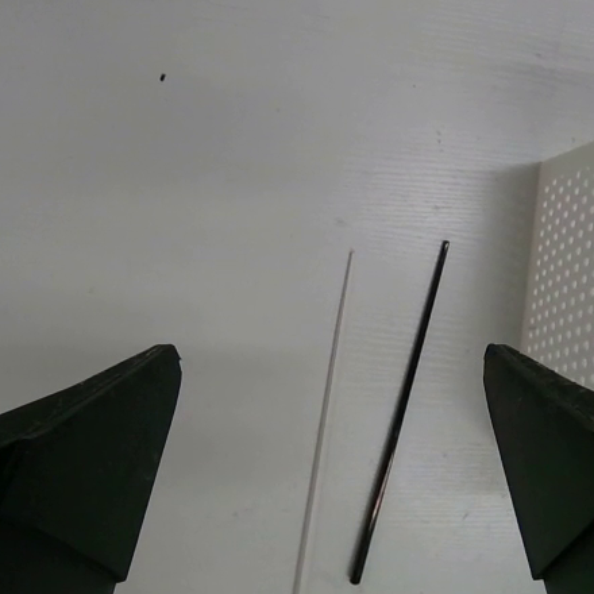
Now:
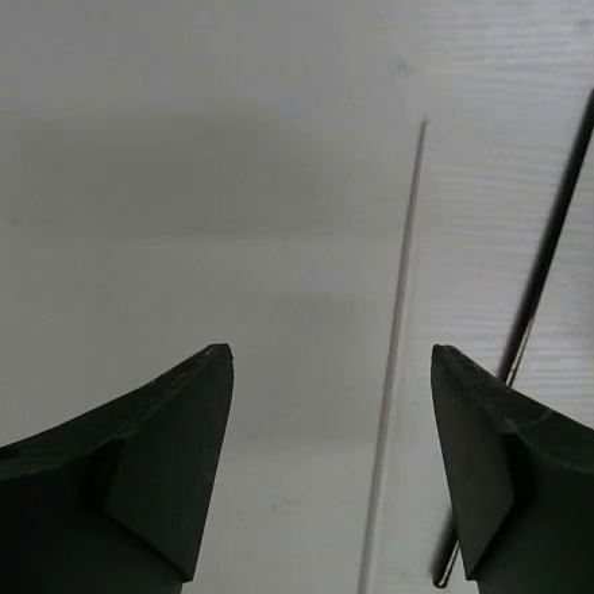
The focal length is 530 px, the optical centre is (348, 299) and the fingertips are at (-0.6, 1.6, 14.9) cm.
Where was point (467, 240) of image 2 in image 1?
[375, 322]
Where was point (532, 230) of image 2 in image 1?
[412, 317]
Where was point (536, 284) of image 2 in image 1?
[416, 352]
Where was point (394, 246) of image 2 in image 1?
[331, 322]
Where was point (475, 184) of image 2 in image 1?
[380, 288]
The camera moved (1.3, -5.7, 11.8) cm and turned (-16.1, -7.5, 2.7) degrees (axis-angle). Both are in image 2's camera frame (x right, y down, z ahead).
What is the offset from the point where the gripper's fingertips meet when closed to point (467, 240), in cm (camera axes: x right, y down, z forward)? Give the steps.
Match in image 1: (375, 322)
Lens distortion: small
Without the rotation = (375, 322) rotated by (16.1, 7.5, -2.7) degrees = (445, 167)
Parallax in y = 167 - 240 = -73 px
Pixels from centre = 167 - 299 = -132 px
Depth = (focal length * move down - pixels from centre * move ahead) / parallax = (530 * (-5.7) - (-132) * 11.8) / (-73) = (-3021 - (-1557.6)) / (-73) = -1463.4 / (-73) = 20.0 cm
Right of the camera = (x - centre x) * depth / focal length = (467 - 348) * 20.0 / 530 = 4.5 cm
Down from the camera = (y - centre y) * depth / focal length = (240 - 299) * 20.0 / 530 = -2.2 cm
Offset = (right, down, depth) - fingertips = (4.5, -2.2, 20.0) - (-0.6, 1.6, 14.9) = (5.1, -3.8, 5.1) cm
Between the fingers? no
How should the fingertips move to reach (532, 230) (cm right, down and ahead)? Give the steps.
Match in image 1: (412, 317)
Lens distortion: small
Without the rotation = (412, 317) rotated by (16.1, 7.5, -2.7) degrees = (485, 159)
Parallax in y = 159 - 230 = -71 px
Pixels from centre = 159 - 299 = -140 px
Depth = (focal length * move down - pixels from centre * move ahead) / parallax = (530 * (-5.7) - (-140) * 11.8) / (-71) = (-3021 - (-1652)) / (-71) = -1369 / (-71) = 19.3 cm
Right of the camera = (x - centre x) * depth / focal length = (532 - 348) * 19.3 / 530 = 6.7 cm
Down from the camera = (y - centre y) * depth / focal length = (230 - 299) * 19.3 / 530 = -2.5 cm
Offset = (right, down, depth) - fingertips = (6.7, -2.5, 19.3) - (-0.6, 1.6, 14.9) = (7.3, -4.1, 4.4) cm
Between the fingers? no
